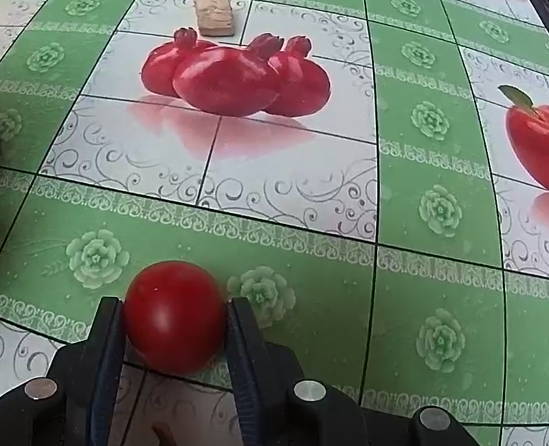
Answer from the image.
Range to the point at (93, 417)? No need to be exact. Answer: approximately 7 centimeters
Range to the red tomato @ (174, 316)? No need to be exact. Answer: approximately 10 centimeters
Range to the point at (486, 397)? No need to be exact. Answer: approximately 13 centimeters
Range to the point at (76, 240)? No need to be exact. Answer: approximately 14 centimeters
Range to the point at (391, 327)? No need to be exact. Answer: approximately 14 centimeters
Range to the point at (498, 130)? No need to be exact. Answer: approximately 19 centimeters
Tell me whether the point at (446, 258) is closer to the camera than the point at (332, 400). (Y/N) Answer: N
